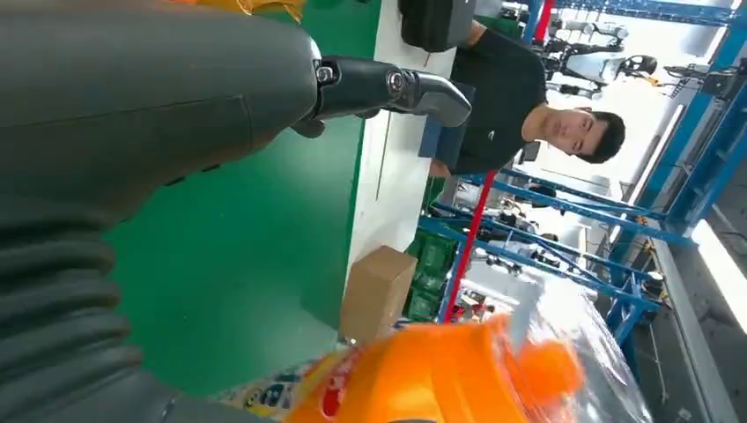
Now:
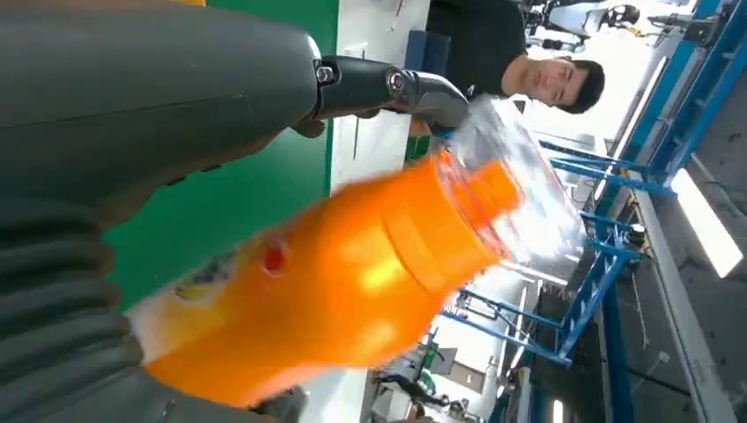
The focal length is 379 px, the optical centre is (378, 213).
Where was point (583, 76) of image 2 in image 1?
[603, 128]
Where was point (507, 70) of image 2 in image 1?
[528, 118]
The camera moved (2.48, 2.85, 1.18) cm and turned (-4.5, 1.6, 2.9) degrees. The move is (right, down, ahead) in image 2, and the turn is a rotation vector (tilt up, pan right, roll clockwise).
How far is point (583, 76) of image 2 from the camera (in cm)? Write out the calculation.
In image 1: (603, 128)
Lens distortion: small
Corrected for the turn = (603, 128) rotated by (4.5, -1.6, -2.9) degrees = (588, 87)
Shift in y = 87 - 76 = 11 px
Pixels from centre = 87 - 213 = -126 px
Depth = (focal length · move down - pixels from centre · move ahead) / shift = (379 · 2.85 - (-126) · 1.18) / 11 = (1080.15 - (-148.68)) / 11 = 1228.83 / 11 = 111.7 cm
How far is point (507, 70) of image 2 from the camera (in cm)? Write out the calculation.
In image 1: (528, 118)
Lens distortion: small
Corrected for the turn = (528, 118) rotated by (4.5, -1.6, -2.9) degrees = (514, 79)
Shift in y = 79 - 70 = 9 px, too small to triangulate
Depth by eye ≈ 128.7 cm
